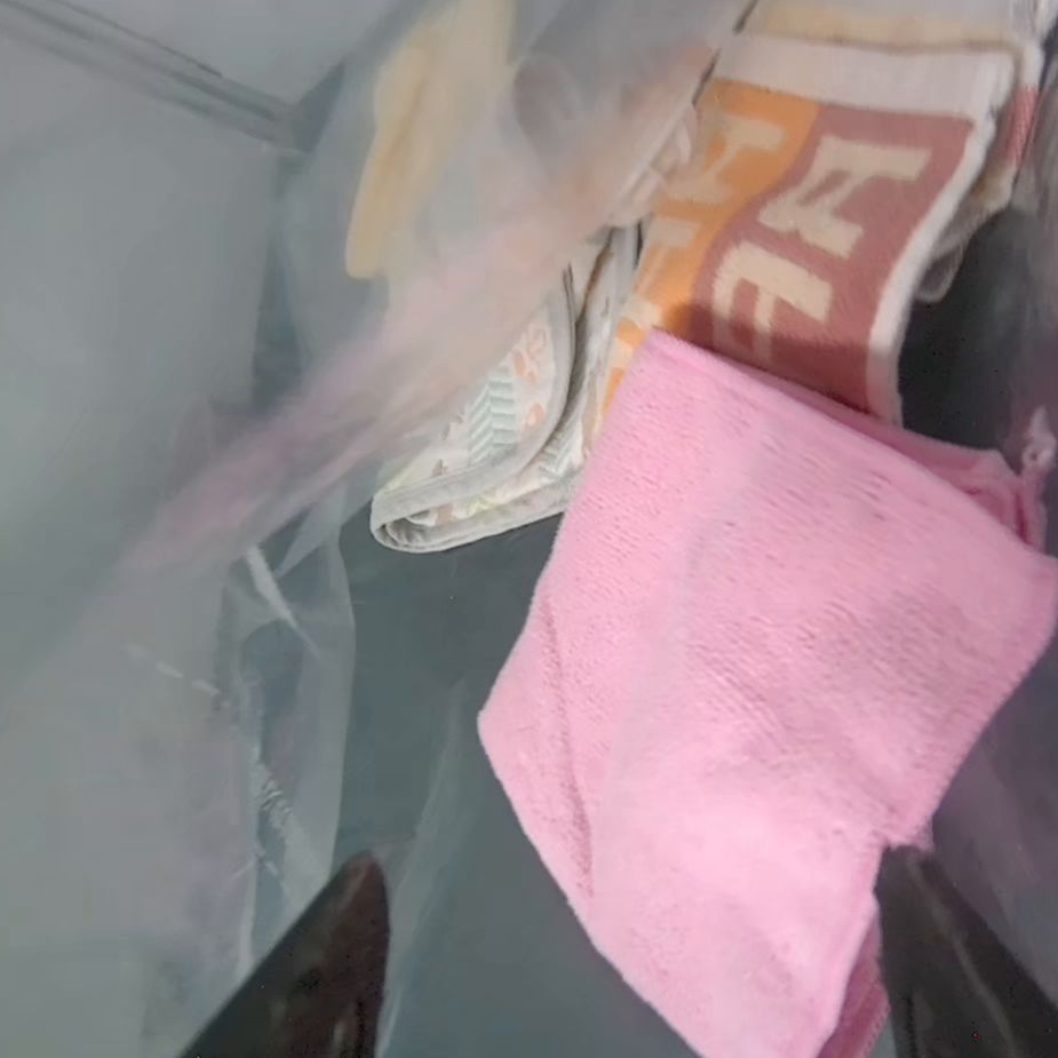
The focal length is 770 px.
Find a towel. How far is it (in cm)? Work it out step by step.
Pixel: (796, 598)
Edges: (631, 986), (874, 421)
Size in pixels = √((874 - 631)² + (986 - 421)²) = 615 px
True size ≈ 15.0 cm
Distance = focal length · true size / size in pixels = 770 · 15.0 / 615 = 18.8 cm
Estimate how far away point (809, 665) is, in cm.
17.6
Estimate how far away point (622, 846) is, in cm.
20.9
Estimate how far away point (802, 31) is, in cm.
26.8
